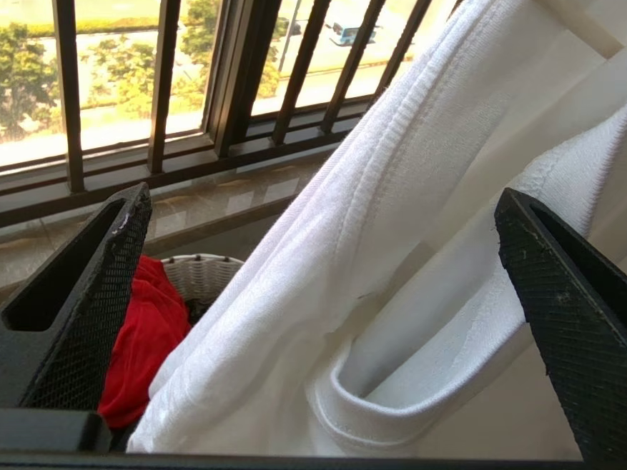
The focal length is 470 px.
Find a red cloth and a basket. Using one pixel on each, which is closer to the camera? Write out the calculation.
Red cloth: pixel (154, 329), depth ≈ 54.5 cm
Basket: pixel (199, 272), depth ≈ 69.1 cm
Depths: 54.5 < 69.1
Closer: red cloth
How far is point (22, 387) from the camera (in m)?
0.068
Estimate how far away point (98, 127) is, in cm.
68.2
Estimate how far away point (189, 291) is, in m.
0.704
